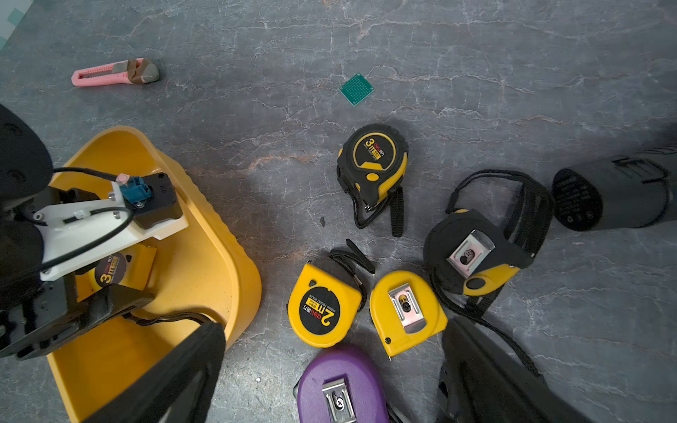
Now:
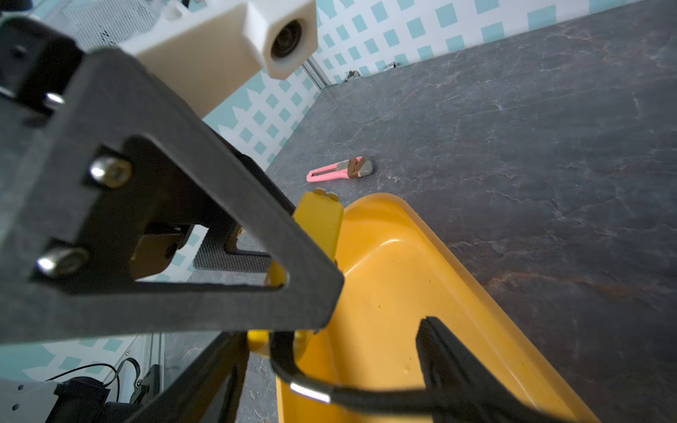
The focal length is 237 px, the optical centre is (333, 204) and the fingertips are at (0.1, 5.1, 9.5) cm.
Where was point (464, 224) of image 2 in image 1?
[236, 127]
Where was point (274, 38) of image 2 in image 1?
out of view
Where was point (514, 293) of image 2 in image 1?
[261, 170]
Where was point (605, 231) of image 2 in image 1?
[305, 125]
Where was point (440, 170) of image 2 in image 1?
[221, 80]
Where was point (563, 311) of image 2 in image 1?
[282, 175]
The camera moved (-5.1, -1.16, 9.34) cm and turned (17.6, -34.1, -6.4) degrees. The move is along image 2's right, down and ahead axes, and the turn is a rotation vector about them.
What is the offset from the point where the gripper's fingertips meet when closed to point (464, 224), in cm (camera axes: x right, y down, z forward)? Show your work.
Same point in image 1: (236, 127)
Lens distortion: small
With the camera's turn undone = (236, 127) rotated by (-17.6, 34.1, 6.4) degrees = (389, 204)
Disparity in x = 389 - 464 = -75 px
Pixels from centre = 389 - 333 = 56 px
Depth = (focal length × move right - pixels from centre × move ahead) / disparity = (237 × (-5.1) - 56 × 9.34) / (-75) = (-1208.7 - 523.04) / (-75) = -1731.74 / (-75) = 23.1 cm
Right of the camera ≈ 12.8 cm
Down from the camera ≈ 1.8 cm
Offset = (right, down, depth) - fingertips = (12.8, 1.8, 23.1) - (0.1, 5.1, 9.5) = (12.7, -3.3, 13.6) cm
If I closed now, would that point be between the fingertips? no
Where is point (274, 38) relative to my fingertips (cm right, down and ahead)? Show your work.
Same point in image 1: out of view, so can't triangulate
Depth ≈ 10.5 cm
Right of the camera ≈ -2.6 cm
Down from the camera ≈ -6.9 cm
Offset = (right, down, depth) - fingertips = (-2.6, -6.9, 10.5) - (0.1, 5.1, 9.5) = (-2.7, -12.0, 1.0) cm
If I closed now, would that point be between the fingertips? no
